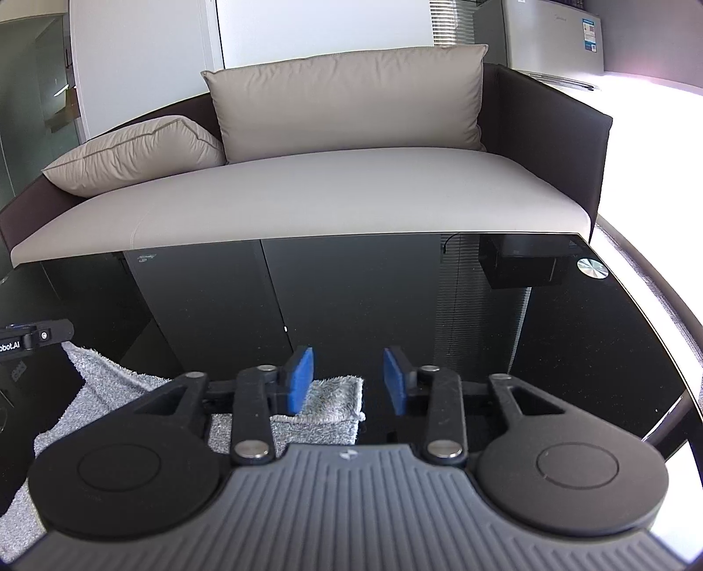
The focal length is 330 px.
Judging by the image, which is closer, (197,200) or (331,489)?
(331,489)

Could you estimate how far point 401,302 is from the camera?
0.893ft

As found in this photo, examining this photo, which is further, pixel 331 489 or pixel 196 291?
pixel 196 291

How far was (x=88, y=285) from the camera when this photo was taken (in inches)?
14.72

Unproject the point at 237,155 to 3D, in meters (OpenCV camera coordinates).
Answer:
(-0.412, -0.452, 1.095)

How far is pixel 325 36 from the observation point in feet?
3.491

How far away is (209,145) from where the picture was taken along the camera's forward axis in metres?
1.097

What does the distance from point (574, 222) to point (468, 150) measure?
485 millimetres

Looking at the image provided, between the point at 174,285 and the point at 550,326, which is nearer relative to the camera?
the point at 550,326

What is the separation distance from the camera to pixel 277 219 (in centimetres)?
57.8

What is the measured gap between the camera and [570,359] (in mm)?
193

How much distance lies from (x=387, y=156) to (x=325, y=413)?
0.809 meters

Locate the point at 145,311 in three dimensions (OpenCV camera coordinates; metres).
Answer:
(-0.220, 0.036, 0.302)

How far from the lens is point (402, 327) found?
24.7cm

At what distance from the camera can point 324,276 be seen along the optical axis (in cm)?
31.9

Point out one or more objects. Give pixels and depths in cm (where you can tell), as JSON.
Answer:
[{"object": "black glass table", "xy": [549, 352]}, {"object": "towel", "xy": [325, 406], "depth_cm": 17.3}]

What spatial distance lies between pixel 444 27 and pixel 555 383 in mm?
1724

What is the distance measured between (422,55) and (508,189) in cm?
57.6
